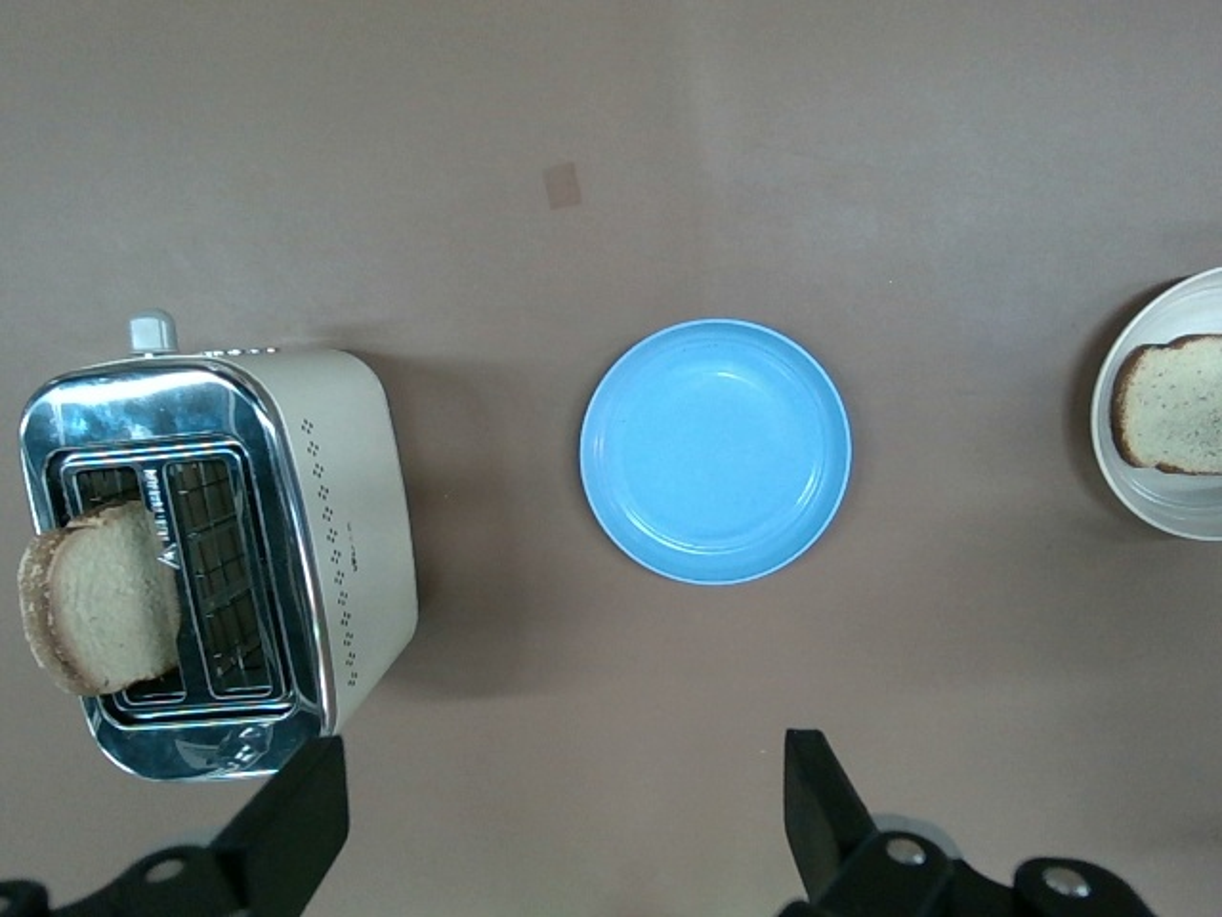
1. Which of the two, the blue plate near <715, 430> or the bread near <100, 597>, is longer in real life?
The blue plate
2. For moving the cream-and-chrome toaster to the bread, state the direction in the image: up or down.
Down
3. Given the bread, is the blue plate near <715, 430> left or right of it in the image?
Right
4. Pick the cream-and-chrome toaster as your reference: is the blue plate near <715, 430> to the left or to the right in the frame?
Right
